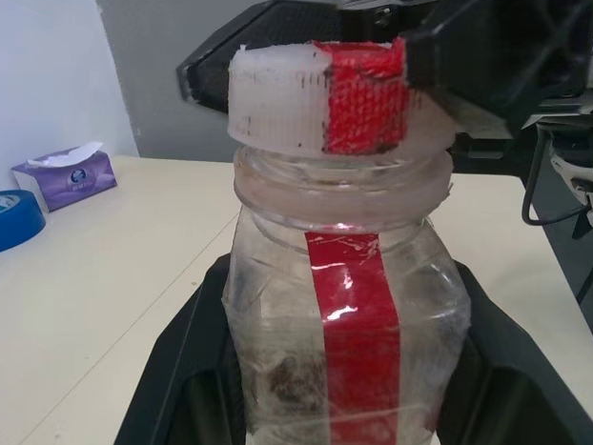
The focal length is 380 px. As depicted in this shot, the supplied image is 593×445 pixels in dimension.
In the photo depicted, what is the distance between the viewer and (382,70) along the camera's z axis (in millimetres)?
55

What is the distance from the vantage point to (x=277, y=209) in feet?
0.200

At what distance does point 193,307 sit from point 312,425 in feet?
0.097

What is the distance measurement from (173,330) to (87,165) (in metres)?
0.622

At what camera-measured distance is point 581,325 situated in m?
0.298

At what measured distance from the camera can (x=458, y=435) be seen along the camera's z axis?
0.208ft

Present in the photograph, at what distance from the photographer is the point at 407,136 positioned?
0.191 feet

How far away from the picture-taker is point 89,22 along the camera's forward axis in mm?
720

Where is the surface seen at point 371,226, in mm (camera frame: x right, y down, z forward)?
(12, 1, 60)

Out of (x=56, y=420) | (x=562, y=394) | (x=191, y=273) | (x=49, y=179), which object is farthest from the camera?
(x=49, y=179)

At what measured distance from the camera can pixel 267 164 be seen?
61 millimetres

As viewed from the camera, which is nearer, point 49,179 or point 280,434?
point 280,434

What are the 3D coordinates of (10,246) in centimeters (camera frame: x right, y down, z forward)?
(-37.3, 3.1, 48.8)

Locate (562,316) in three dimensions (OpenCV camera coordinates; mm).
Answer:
(222, 79, 308)

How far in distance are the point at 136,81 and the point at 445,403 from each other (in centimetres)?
87.6

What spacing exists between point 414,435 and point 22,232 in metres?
0.579

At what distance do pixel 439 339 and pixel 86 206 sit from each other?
2.077 feet

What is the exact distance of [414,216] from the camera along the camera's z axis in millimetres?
62

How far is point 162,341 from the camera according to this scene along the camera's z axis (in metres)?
0.064

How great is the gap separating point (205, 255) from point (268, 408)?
385 mm

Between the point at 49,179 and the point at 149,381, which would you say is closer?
the point at 149,381

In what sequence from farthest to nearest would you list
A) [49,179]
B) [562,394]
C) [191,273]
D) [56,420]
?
1. [49,179]
2. [191,273]
3. [56,420]
4. [562,394]
